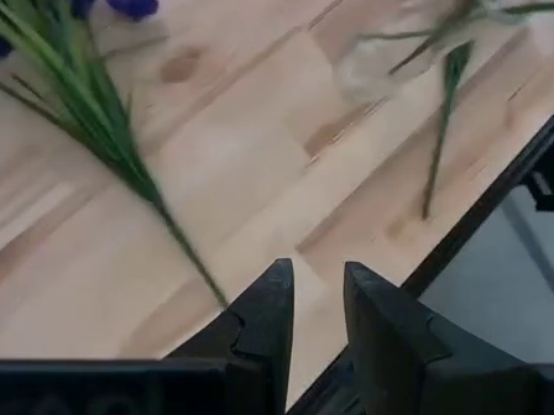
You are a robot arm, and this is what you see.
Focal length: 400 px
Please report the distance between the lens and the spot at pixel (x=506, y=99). 39.1 centimetres.
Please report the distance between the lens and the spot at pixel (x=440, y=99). 36.3 centimetres.
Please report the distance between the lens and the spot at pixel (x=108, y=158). 26.2 centimetres.
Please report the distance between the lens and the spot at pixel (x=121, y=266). 27.1 centimetres.
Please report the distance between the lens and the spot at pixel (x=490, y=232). 152.2 centimetres.
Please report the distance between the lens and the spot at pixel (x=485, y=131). 38.2 centimetres.
